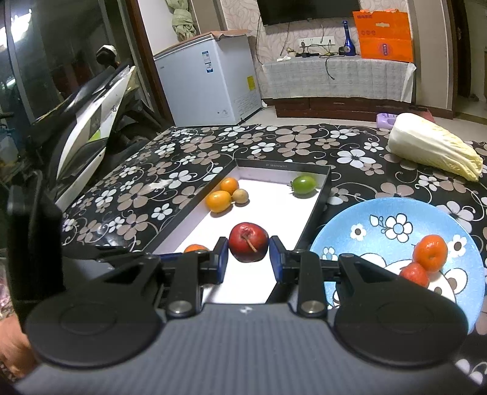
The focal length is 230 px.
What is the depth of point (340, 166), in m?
0.385
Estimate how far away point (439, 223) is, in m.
0.199
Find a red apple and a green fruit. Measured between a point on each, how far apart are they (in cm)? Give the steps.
Red apple: at (247, 239), depth ≈ 13.3 cm
Green fruit: at (303, 184), depth ≈ 32.7 cm
Offset across the image ≈ 9.0 cm
Depth offset = 32.7 - 13.3 = 19.4 cm
Straight-line distance = sqrt(offset across the image^2 + depth offset^2) = sqrt(9.0^2 + 19.4^2) = 21.4 cm
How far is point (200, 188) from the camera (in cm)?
43.1
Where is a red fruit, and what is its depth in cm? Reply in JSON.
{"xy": [413, 272], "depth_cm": 15.9}
